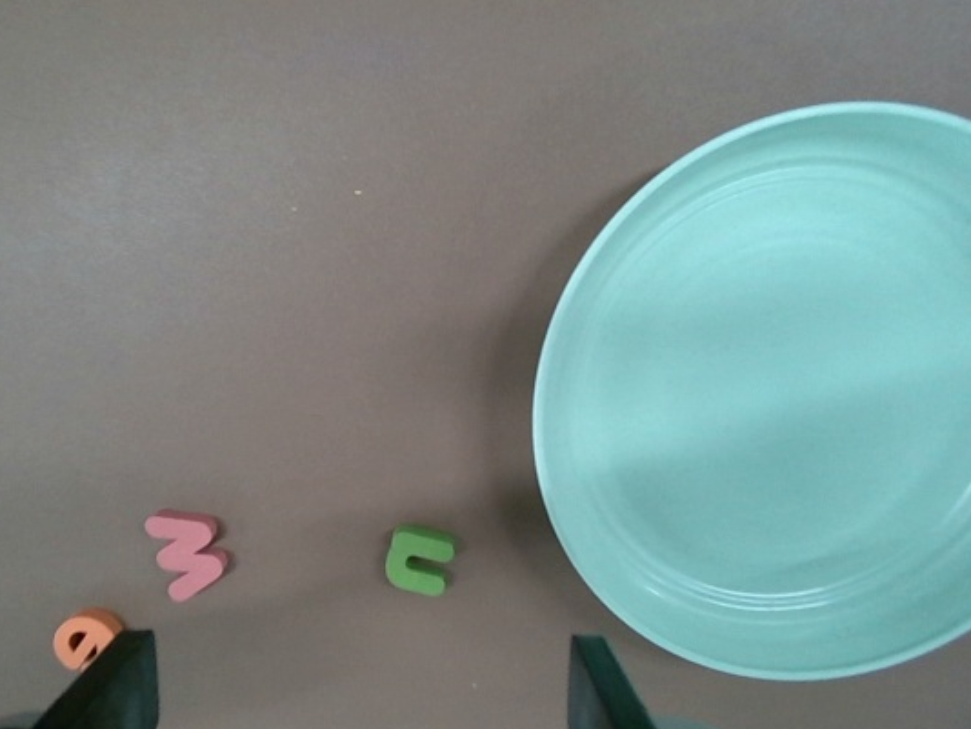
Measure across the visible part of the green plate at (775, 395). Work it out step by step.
True size ~ 19.6 cm
Edge pixels: (762, 119), (762, 679)
Size in the image = 679 - 119 = 560 px
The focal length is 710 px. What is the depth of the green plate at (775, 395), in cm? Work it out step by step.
Depth = focal length * true size / size in the image = 710 * 19.6 / 560 = 24.9 cm
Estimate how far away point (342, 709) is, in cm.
28.9
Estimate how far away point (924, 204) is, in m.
0.235
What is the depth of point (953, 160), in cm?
22.4
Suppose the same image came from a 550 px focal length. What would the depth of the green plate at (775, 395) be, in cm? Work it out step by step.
Depth = focal length * true size / size in the image = 550 * 19.6 / 560 = 19.2 cm
